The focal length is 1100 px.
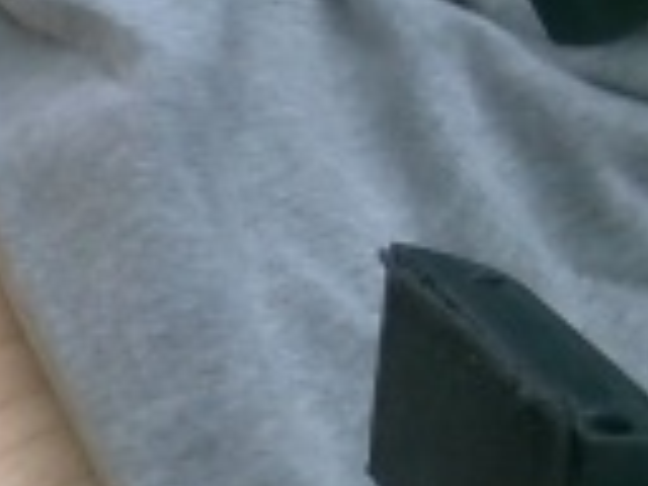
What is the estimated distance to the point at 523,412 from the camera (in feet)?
0.27

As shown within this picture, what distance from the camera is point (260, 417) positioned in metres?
0.17

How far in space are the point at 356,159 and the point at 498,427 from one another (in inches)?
5.67

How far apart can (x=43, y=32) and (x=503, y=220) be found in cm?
9.5

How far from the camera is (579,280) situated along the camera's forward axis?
0.743 ft

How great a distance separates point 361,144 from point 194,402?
3.12 inches

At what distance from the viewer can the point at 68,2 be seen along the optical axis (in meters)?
0.20

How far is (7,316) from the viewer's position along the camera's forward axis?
0.19 metres

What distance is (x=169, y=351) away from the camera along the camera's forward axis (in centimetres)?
17.3

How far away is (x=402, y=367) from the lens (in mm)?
102

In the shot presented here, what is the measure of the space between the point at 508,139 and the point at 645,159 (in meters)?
0.03

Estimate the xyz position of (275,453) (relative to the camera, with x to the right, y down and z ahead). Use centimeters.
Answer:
(-0.8, 3.2, 16.7)

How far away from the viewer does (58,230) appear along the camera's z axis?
0.18m

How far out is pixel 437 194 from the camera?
226 millimetres

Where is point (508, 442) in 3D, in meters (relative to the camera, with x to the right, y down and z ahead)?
(0.013, 0.015, 0.084)

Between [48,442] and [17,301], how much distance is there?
0.98 inches

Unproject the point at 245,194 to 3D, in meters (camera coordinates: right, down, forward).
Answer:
(-0.015, -0.009, 0.207)

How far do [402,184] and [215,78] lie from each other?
4.5 cm
